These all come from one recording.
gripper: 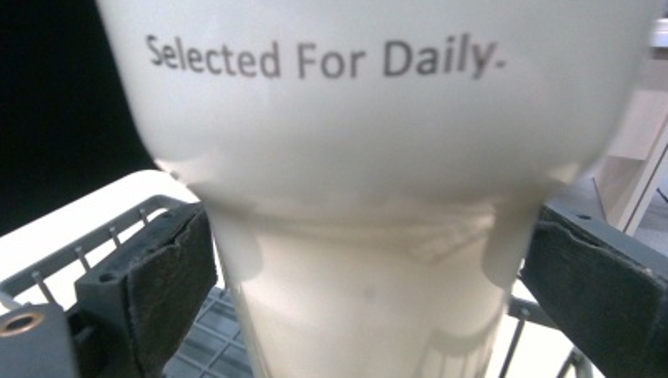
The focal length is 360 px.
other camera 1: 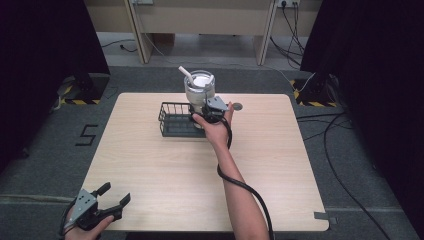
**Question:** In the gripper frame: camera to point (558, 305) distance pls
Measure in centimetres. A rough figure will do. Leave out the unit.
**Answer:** 8

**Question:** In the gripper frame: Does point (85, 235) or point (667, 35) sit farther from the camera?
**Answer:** point (667, 35)

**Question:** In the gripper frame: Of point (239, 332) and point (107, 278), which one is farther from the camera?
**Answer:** point (239, 332)

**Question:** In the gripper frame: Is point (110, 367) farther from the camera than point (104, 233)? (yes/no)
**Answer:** No

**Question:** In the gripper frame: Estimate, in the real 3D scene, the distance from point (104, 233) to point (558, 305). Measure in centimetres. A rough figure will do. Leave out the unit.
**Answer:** 21

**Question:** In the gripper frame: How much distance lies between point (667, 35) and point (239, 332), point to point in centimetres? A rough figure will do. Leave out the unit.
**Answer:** 136

